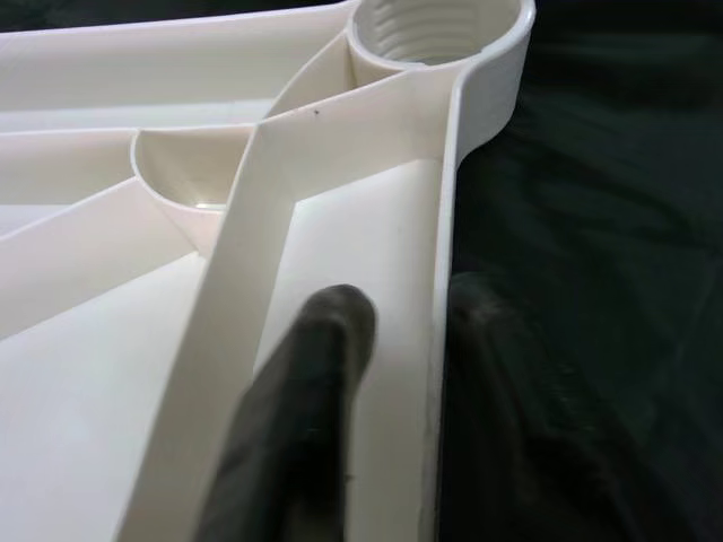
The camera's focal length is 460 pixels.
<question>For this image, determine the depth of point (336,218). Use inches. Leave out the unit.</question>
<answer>6.1</answer>
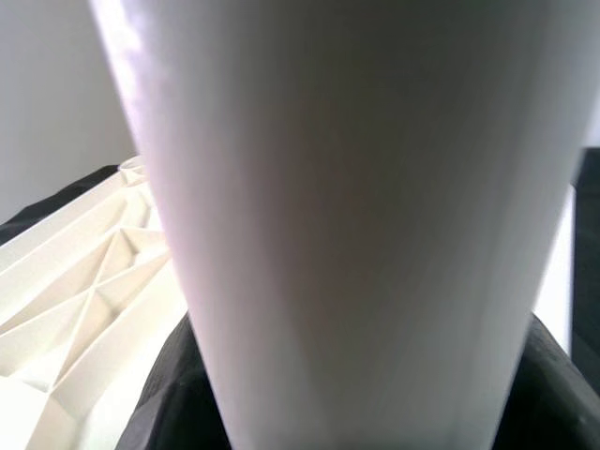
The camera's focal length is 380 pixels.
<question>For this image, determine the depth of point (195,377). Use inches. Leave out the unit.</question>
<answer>2.5</answer>
